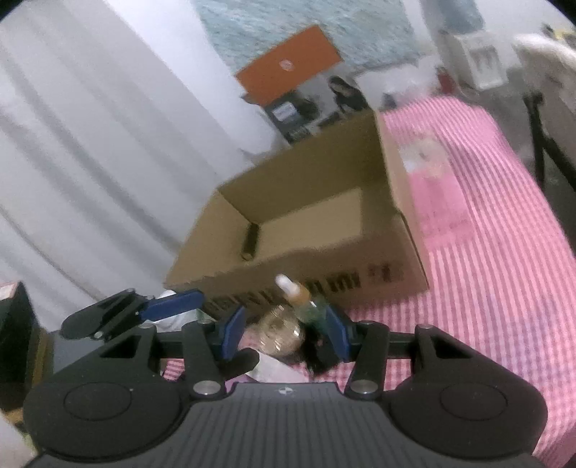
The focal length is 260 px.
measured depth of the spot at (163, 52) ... 106.9 centimeters
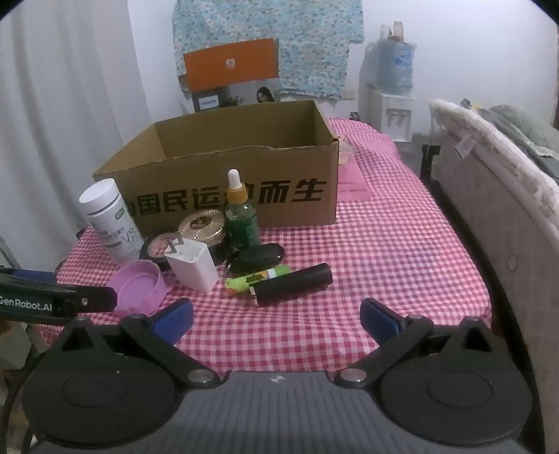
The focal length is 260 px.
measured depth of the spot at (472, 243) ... 53.3 centimeters
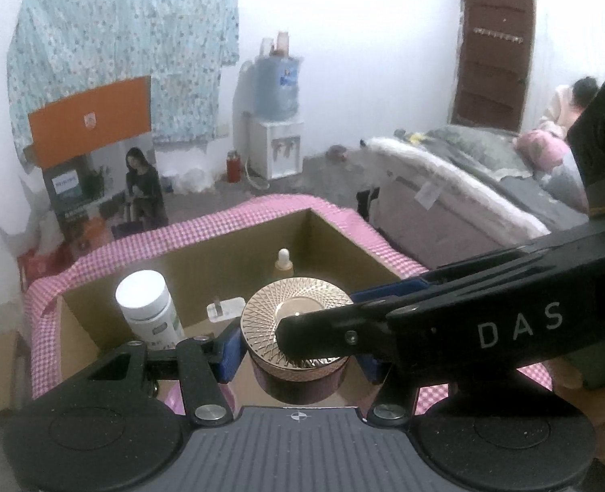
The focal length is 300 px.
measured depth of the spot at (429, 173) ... 63.8 centimeters
